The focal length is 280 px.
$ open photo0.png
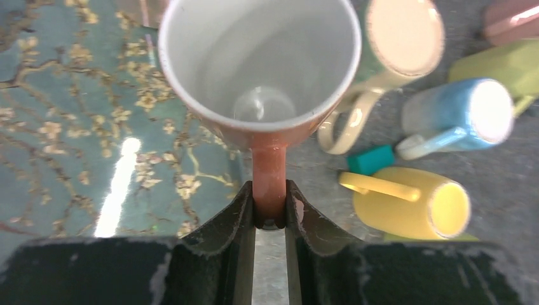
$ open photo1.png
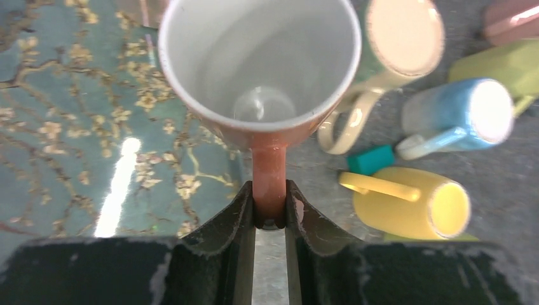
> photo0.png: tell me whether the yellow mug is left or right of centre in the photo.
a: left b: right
b
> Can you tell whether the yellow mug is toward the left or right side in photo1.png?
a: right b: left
a
